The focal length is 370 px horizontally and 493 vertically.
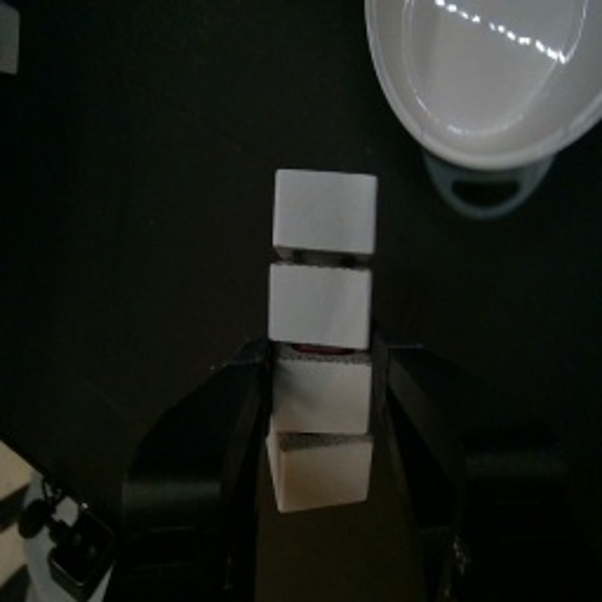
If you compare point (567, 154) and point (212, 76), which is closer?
point (567, 154)

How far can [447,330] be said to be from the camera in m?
0.21

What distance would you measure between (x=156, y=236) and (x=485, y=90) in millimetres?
217

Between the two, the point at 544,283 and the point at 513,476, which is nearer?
the point at 513,476

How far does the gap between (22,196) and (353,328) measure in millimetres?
315

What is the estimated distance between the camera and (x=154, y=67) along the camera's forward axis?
0.24 meters

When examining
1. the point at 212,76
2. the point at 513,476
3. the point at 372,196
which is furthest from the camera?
the point at 212,76

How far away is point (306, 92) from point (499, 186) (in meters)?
0.11

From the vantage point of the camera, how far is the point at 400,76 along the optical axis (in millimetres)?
185

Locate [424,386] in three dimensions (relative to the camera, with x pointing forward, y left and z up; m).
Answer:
(0.093, -0.031, -0.017)

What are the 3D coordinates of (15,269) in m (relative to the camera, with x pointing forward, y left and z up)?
(0.317, 0.250, 0.019)

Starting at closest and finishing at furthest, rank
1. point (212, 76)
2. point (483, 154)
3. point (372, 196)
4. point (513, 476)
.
1. point (513, 476)
2. point (372, 196)
3. point (483, 154)
4. point (212, 76)

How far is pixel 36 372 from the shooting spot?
32.9cm

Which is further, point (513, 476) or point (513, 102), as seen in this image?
point (513, 102)

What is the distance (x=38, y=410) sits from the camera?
0.34 metres

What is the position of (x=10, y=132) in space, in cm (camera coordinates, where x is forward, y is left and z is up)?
(29.5, 23.6, 10.0)

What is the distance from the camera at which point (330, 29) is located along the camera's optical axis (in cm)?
20.7

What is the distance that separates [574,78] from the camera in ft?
0.54

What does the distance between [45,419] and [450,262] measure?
14.04 inches

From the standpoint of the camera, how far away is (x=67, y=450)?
332 mm

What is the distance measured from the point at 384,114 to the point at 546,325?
12.3cm

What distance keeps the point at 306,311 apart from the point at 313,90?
0.13 meters

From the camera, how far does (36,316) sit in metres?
0.32
